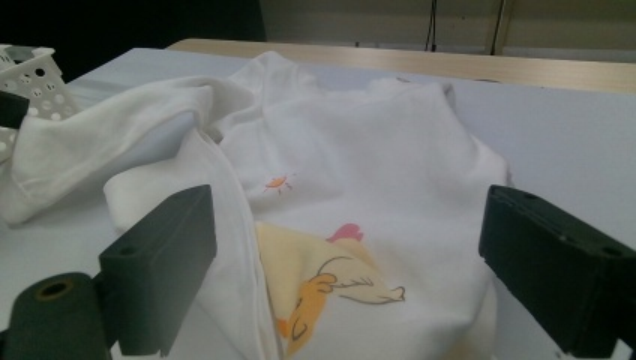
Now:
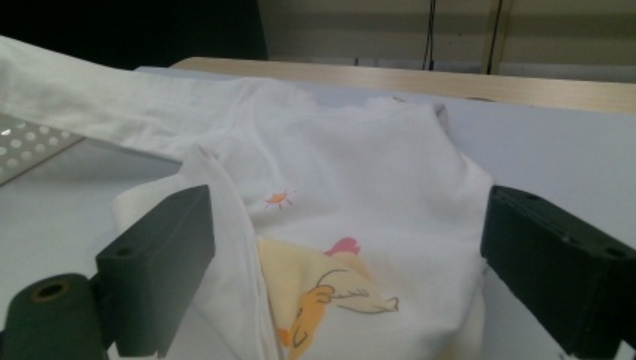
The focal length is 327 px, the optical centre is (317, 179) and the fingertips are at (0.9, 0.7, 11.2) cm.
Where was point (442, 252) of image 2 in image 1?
[452, 239]
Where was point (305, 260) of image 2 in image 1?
[305, 247]
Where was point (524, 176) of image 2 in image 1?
[533, 158]
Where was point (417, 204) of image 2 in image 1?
[424, 189]
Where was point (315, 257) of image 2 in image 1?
[316, 243]
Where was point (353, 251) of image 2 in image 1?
[356, 237]
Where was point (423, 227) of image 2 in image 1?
[431, 212]
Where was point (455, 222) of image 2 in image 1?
[464, 207]
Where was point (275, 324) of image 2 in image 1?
[273, 314]
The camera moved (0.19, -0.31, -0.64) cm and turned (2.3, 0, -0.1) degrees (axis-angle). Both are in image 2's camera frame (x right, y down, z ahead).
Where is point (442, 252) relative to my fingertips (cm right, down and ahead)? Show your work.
Match in image 1: (452, 239)
Lens distortion: small
With the camera's turn undone = (452, 239) rotated by (-2.3, 0, 0.1) degrees = (453, 253)
Disparity in x = 453 - 442 = 11 px
Pixels from centre = 453 - 317 = 136 px
Depth = (focal length * move right - pixels from centre * move ahead) / disparity = (327 * 0.19 - 136 * (-0.64)) / 11 = (62.13 - (-87.04)) / 11 = 149.17 / 11 = 13.6 cm
Right of the camera = (x - centre x) * depth / focal length = (442 - 317) * 13.6 / 327 = 5.2 cm
Down from the camera = (y - centre y) * depth / focal length = (252 - 179) * 13.6 / 327 = 3.0 cm
From the fingertips = (right, down, depth) - fingertips = (5.2, 3.0, 13.6) - (0.9, 0.7, 11.2) = (4.3, 2.3, 2.4) cm
Would closing now pinch that exact spot? no
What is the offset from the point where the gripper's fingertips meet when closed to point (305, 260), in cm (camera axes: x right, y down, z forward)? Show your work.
Match in image 1: (305, 247)
Lens distortion: small
With the camera's turn undone = (305, 247) rotated by (-2.3, 0, 0.1) degrees = (305, 261)
Disparity in y = 261 - 260 = 1 px, too small to triangulate
Depth by eye ≈ 14.8 cm
Right of the camera = (x - centre x) * depth / focal length = (305 - 317) * 14.8 / 327 = -0.5 cm
Down from the camera = (y - centre y) * depth / focal length = (260 - 179) * 14.8 / 327 = 3.7 cm
From the fingertips = (right, down, depth) - fingertips = (-0.5, 3.7, 14.8) - (0.9, 0.7, 11.2) = (-1.4, 3.0, 3.6) cm
Would closing now pinch that exact spot? no
